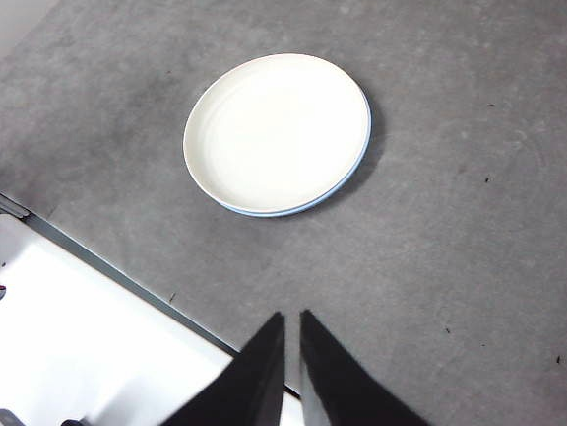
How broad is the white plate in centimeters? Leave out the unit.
19.6

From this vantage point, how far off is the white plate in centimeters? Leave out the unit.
49.6

